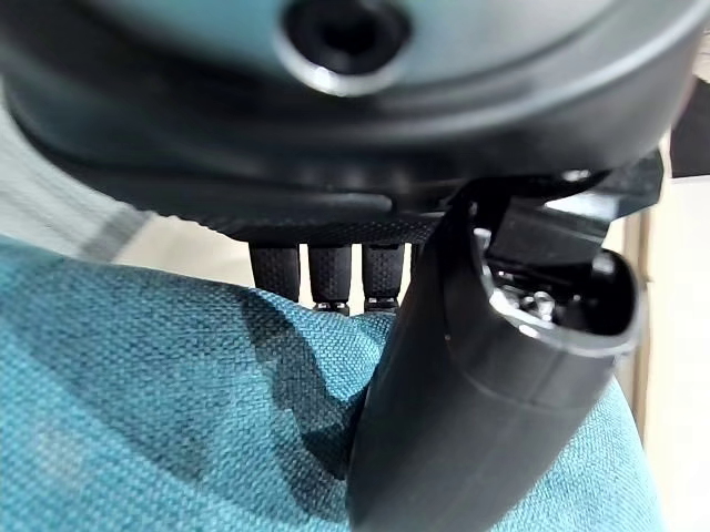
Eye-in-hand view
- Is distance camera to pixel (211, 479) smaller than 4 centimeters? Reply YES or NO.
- NO.
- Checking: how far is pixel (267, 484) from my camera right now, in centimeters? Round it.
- 7 centimeters.
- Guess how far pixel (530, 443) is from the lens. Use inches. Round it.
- 2 inches.
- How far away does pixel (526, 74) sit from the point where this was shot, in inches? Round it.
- 2 inches.
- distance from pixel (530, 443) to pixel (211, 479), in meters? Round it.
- 0.06 meters.
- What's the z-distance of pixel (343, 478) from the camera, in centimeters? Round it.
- 8 centimeters.
